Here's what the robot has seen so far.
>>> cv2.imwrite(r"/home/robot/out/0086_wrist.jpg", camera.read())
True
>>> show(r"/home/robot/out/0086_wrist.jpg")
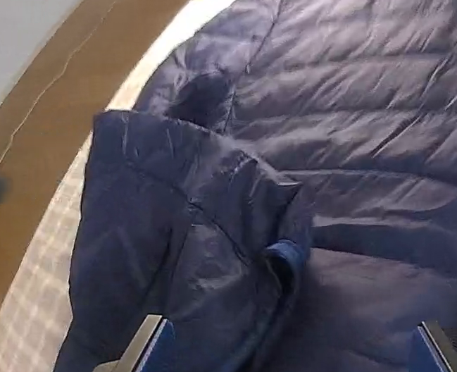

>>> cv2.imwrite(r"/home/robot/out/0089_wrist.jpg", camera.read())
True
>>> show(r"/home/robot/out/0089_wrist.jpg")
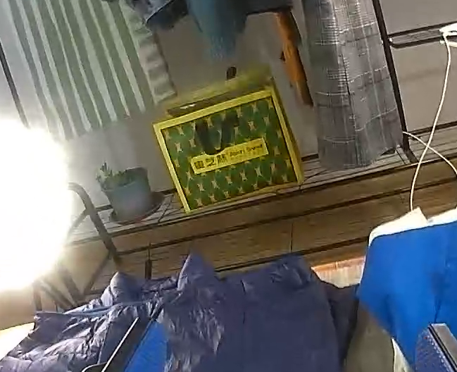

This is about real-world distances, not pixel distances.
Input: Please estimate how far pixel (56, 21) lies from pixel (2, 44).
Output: 0.246 m
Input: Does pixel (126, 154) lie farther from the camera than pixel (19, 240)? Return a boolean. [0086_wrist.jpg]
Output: false
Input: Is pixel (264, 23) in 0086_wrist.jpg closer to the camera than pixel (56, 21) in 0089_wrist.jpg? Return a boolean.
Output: true
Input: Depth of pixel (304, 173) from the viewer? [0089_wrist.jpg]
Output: 1.123 m
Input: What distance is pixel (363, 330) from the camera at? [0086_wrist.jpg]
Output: 0.177 m
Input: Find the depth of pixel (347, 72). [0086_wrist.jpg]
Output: 0.287 m
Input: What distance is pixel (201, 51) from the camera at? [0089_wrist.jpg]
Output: 1.222 m
